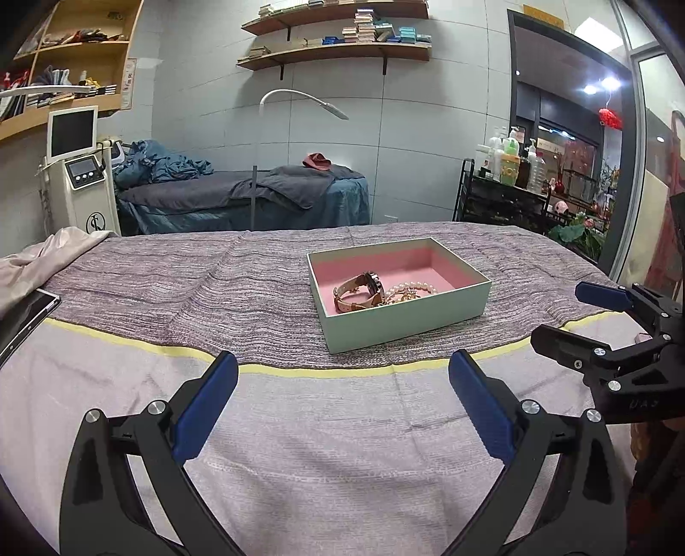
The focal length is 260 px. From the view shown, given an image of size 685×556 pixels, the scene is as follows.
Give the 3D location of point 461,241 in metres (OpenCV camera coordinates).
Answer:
(0.241, -0.070, 0.489)

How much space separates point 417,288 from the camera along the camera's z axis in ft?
1.172

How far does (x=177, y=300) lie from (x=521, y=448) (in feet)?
1.208

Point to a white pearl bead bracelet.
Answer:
(413, 288)

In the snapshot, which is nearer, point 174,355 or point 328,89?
point 174,355

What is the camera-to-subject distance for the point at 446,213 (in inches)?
55.07

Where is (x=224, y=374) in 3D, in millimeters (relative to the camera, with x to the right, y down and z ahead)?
(-47, 39, 93)

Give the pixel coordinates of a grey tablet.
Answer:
(22, 319)

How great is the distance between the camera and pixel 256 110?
1479mm

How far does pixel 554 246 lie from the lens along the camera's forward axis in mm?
494

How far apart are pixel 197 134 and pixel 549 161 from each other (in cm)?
483.7

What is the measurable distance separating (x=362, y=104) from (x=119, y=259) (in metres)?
1.425

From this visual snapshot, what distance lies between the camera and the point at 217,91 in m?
1.489

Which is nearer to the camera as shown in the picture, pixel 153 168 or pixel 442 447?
pixel 442 447

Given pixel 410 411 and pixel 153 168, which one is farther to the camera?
pixel 153 168

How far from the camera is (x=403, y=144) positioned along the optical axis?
1.311m

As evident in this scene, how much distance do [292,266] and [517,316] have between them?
1.125 ft

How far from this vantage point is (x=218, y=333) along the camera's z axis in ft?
0.864

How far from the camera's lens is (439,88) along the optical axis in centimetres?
109.5
